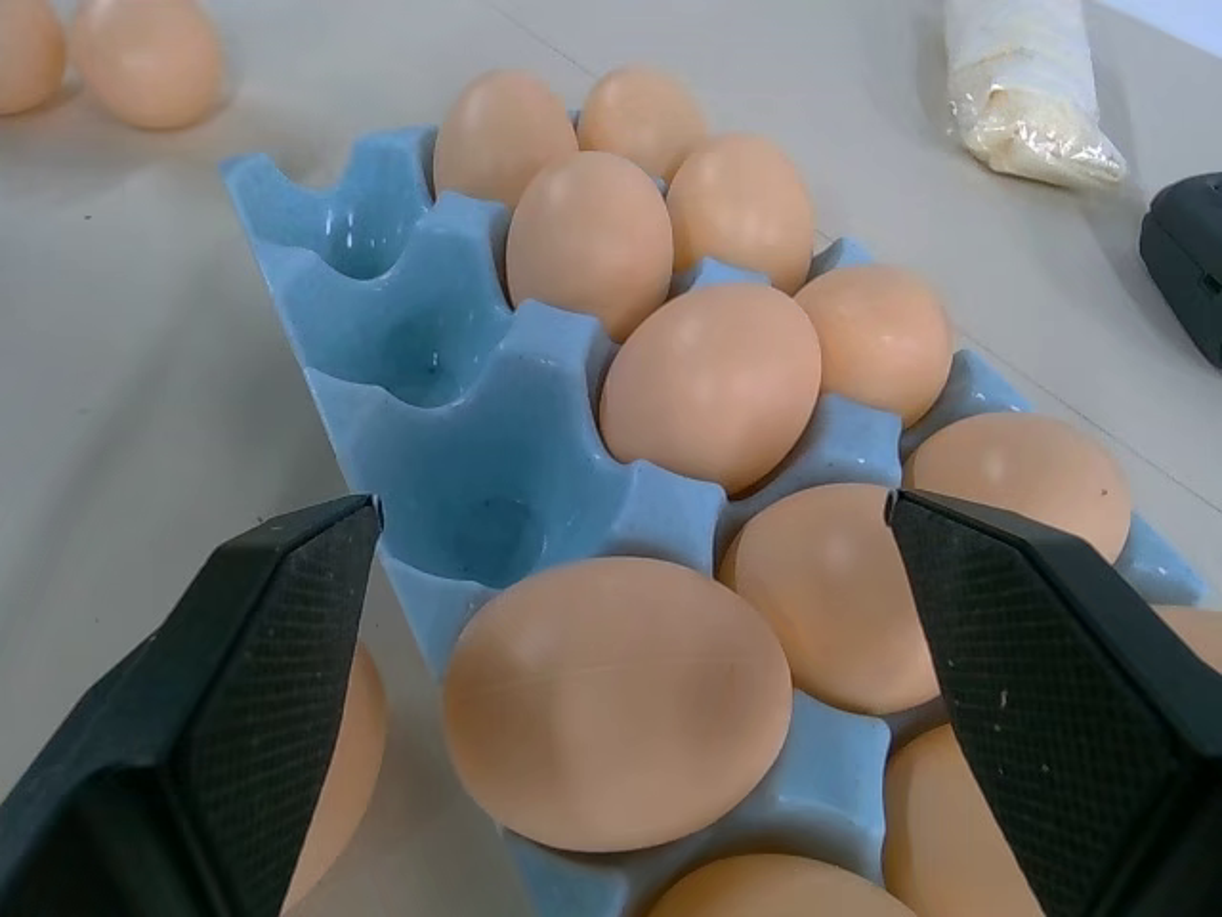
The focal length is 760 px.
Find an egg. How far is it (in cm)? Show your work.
Position in the image: (617, 696)
Endpoints: (443, 704), (791, 704)
Size in the image = 791 − 443 = 348 px
Actual size ≈ 4.8 cm
Distance = focal length × actual size / size in the image = 760 × 4.8 / 348 = 10.5 cm
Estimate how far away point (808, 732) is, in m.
0.112
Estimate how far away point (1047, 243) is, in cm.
28.9
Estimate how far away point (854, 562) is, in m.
0.119
